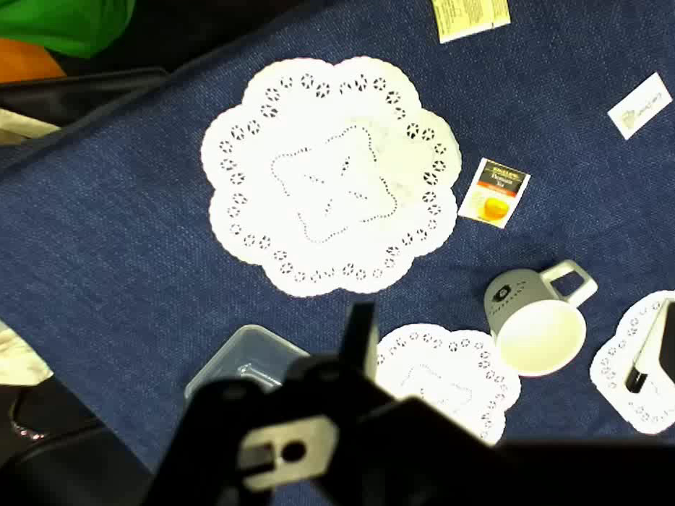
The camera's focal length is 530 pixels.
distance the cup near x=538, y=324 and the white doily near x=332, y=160 roughly 26.6 centimeters
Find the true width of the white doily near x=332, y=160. My estimate is 24.3 centimeters.
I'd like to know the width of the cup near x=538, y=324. It measures about 9.2 centimeters.
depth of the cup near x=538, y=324 Estimated at 54.9 centimeters.
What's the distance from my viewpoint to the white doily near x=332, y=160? It's roughly 51.3 centimeters from the lens.
